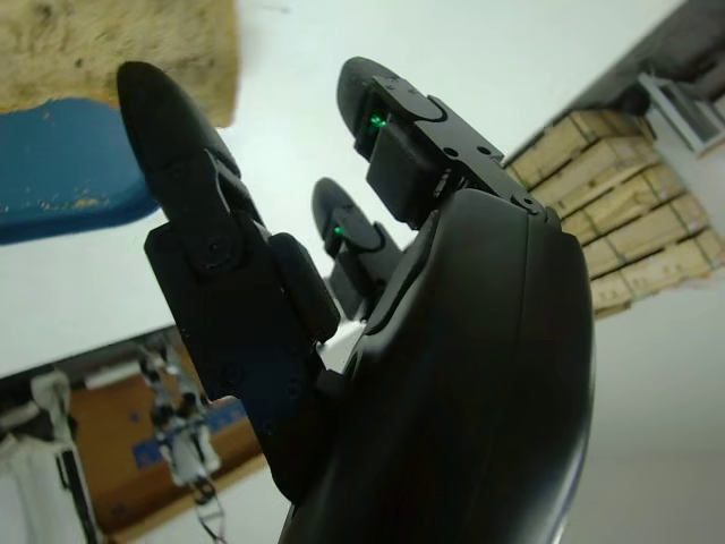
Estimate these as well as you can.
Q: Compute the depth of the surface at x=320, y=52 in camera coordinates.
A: Approximately 0.183 m
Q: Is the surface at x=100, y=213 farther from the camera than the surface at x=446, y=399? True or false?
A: True
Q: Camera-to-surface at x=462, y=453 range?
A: Approximately 0.053 m
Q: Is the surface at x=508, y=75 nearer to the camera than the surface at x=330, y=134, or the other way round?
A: The surface at x=330, y=134
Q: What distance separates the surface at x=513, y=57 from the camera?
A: Approximately 0.272 m
